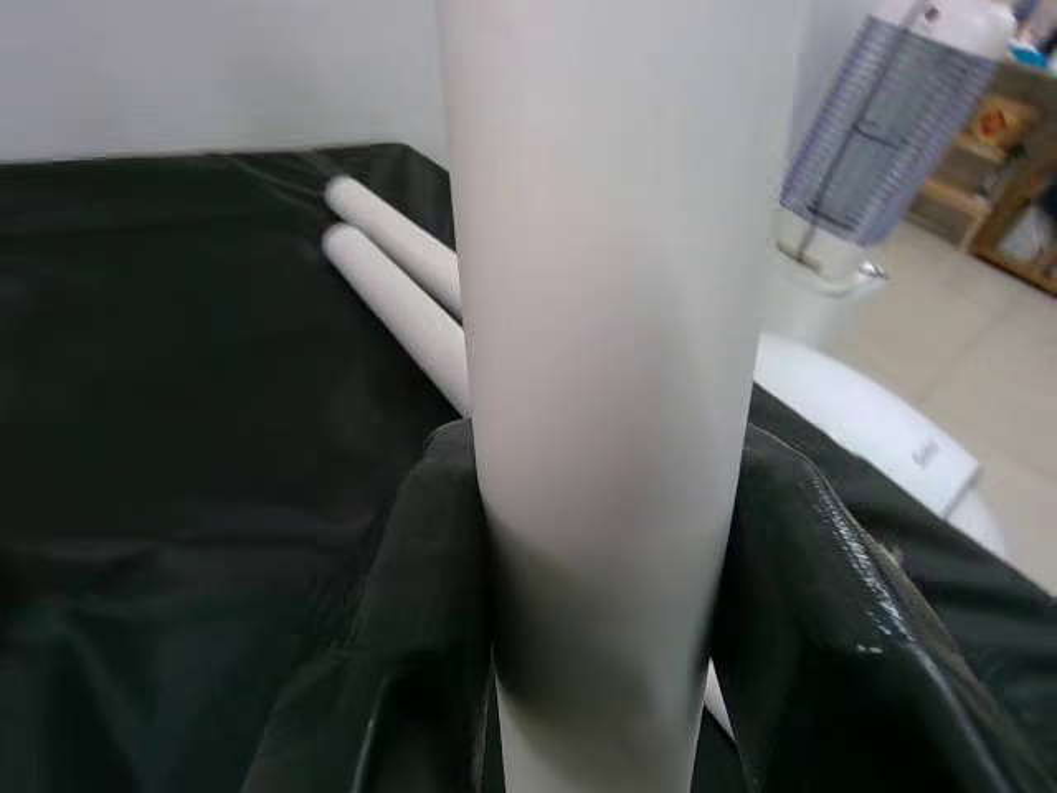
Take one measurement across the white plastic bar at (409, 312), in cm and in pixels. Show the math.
Real size ≈ 2.8 cm
Edges: (390, 329), (430, 295)
Size in the image = √((430 - 390)² + (329 - 295)²) = 52 px
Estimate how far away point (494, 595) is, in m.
0.07
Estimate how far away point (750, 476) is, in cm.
7.2
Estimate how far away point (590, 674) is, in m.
0.07
